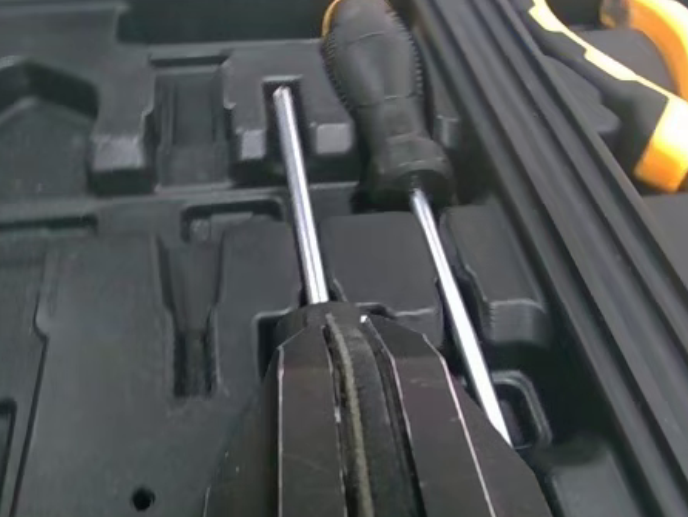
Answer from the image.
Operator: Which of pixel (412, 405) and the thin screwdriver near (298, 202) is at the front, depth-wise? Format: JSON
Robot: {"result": "pixel (412, 405)"}
